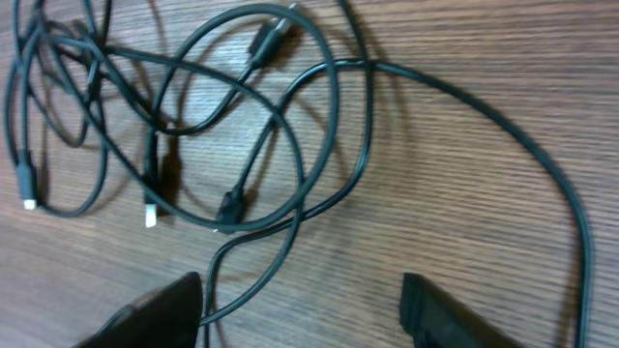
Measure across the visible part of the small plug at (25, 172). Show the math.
Real size ≈ 4.2 cm
Endpoints: (22, 150), (32, 209)
Size in the image = √((32 - 22)² + (209 - 150)²) = 60 px
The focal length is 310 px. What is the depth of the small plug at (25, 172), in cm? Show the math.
Depth = focal length × real size / size in the image = 310 × 4.2 / 60 = 21.7 cm
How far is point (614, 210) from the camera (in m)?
0.102
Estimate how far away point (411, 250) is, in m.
0.127
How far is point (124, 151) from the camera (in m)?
0.187
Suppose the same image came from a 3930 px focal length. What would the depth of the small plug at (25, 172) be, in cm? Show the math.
Depth = focal length × real size / size in the image = 3930 × 4.2 / 60 = 275.1 cm
